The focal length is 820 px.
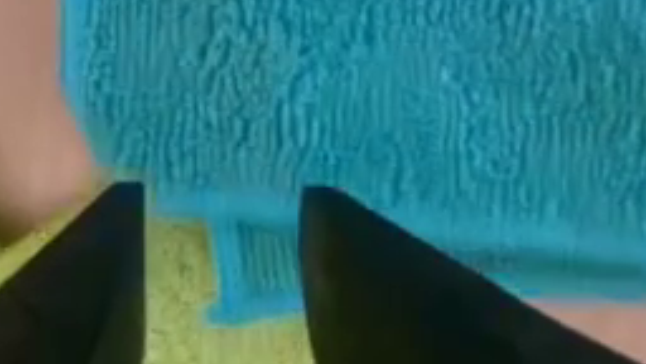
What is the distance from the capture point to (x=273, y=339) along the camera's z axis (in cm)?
14.7

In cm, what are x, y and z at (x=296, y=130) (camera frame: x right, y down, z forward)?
(-0.5, -0.9, 13.8)

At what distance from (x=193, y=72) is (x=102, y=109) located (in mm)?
17

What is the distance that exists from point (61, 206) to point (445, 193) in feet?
0.22

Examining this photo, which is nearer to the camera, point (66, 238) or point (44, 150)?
point (66, 238)

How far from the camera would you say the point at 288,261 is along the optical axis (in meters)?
0.14

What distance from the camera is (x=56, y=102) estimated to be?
0.465 feet

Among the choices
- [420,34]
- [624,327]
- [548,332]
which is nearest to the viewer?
[548,332]

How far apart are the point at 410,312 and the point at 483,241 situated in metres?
0.07

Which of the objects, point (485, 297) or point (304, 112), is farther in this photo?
point (304, 112)

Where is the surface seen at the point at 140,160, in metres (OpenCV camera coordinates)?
(-0.031, -0.004, 0.138)

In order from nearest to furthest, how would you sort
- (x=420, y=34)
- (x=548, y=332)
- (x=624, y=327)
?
1. (x=548, y=332)
2. (x=420, y=34)
3. (x=624, y=327)

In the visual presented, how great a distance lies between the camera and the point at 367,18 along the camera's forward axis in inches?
5.28

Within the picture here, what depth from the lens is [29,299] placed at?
2.87 inches

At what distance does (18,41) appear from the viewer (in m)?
0.14

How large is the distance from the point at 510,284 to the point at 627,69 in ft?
0.13

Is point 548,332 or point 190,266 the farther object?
point 190,266

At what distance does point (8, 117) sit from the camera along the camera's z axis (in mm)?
143

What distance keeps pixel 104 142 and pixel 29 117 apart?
0.056 feet

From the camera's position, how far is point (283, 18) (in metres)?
0.13

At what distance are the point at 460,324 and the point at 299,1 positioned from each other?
71 mm

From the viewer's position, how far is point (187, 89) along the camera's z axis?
5.34 inches

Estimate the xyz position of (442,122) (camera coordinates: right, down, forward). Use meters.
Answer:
(0.019, -0.010, 0.140)
